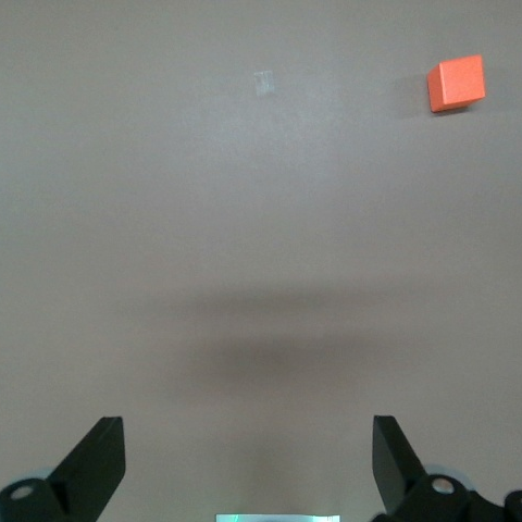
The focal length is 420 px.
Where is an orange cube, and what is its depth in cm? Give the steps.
Position in the image: (455, 82)
Opposite edges: (452, 60), (460, 107)
Apparent span = √((460 - 452)² + (107 - 60)²) = 48 px
Physical span ≈ 5.5 cm
Distance from the camera = focal length × physical span / apparent span = 420 × 5.5 / 48 = 48.1 cm
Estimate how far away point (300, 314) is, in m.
0.596
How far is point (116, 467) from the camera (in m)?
0.144
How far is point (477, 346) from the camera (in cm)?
59.4
